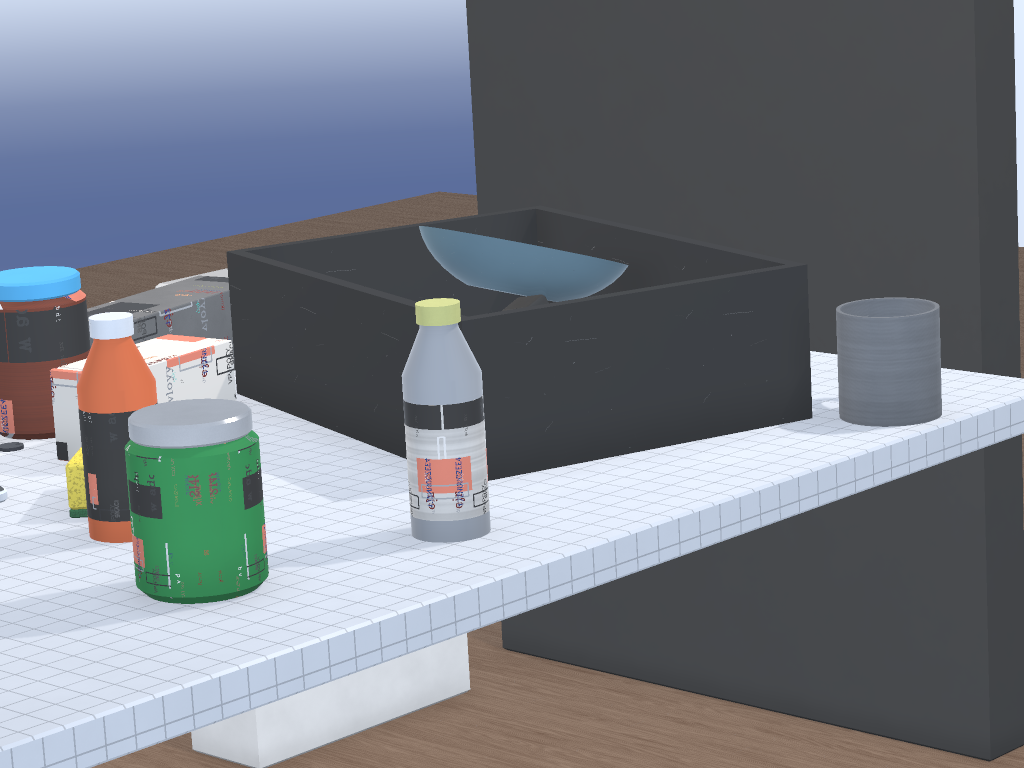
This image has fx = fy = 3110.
Question: Please estimate how far the mug at 889,361 lies from the surface at 297,263. [m]
Answer: 0.53 m

Question: How do the mug at 889,361 and the jar at 196,501 compare, which is closer to the camera?
Answer: The jar

Question: What is the depth value of the bowl at 519,265? [m]
Answer: 2.44 m

